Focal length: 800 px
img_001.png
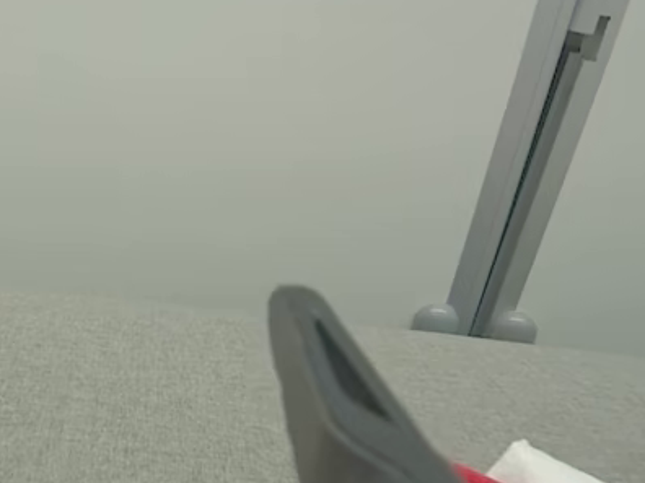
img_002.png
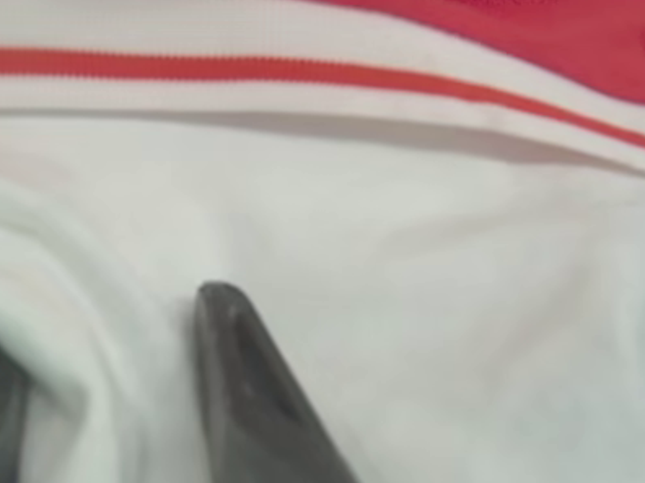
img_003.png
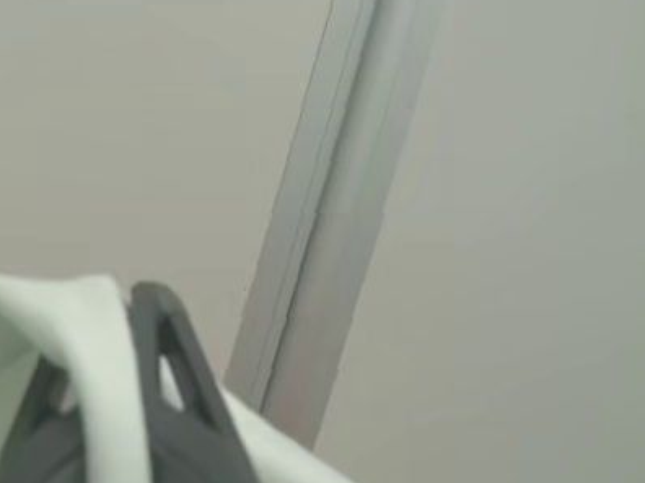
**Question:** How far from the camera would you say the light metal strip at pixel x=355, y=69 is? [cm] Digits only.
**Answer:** 43.4

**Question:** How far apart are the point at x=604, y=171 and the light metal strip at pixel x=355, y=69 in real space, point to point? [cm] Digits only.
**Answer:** 19.1

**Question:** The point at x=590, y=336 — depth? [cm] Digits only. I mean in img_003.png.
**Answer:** 55.0

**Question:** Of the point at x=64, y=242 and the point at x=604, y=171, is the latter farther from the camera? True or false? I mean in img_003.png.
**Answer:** true

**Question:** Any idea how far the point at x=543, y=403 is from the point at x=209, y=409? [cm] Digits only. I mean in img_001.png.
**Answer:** 15.9

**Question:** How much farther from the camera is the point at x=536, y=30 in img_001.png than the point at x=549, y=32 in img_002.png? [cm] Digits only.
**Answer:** 50.5

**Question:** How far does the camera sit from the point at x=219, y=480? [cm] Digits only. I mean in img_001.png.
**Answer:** 28.5

